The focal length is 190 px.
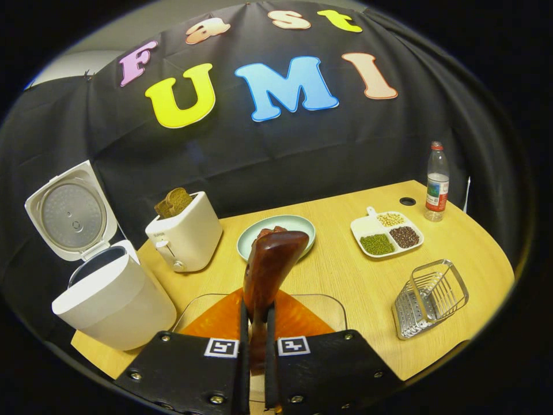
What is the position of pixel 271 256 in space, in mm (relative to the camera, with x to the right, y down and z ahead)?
(-2, 26, 85)

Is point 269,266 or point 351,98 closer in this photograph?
point 269,266

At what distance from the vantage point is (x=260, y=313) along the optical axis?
0.328ft

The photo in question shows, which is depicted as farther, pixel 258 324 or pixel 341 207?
pixel 341 207

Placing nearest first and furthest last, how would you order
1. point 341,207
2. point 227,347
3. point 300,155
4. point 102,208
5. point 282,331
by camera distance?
point 227,347 < point 282,331 < point 102,208 < point 341,207 < point 300,155

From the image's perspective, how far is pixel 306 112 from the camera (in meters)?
0.621

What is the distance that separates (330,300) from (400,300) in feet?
0.406

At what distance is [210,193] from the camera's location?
783mm

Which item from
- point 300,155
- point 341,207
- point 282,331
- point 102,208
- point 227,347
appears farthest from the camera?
point 300,155

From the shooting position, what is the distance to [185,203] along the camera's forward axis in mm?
459

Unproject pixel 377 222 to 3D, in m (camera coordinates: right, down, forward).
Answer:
(0.252, 0.041, 0.416)

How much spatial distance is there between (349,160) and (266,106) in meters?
0.401

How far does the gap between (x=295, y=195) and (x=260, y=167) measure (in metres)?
0.193

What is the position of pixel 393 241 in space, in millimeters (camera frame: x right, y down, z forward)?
(252, 80, 334)

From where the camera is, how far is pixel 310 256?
15.84 inches

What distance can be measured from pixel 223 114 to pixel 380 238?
71.9 cm

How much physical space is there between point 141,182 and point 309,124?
2.680ft

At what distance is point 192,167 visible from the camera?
72.8 centimetres

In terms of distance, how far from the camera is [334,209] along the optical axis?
0.559 metres

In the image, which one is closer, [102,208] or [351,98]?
[102,208]

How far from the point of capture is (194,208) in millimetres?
456

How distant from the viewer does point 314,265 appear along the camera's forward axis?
373 mm

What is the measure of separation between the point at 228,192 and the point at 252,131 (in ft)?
1.019
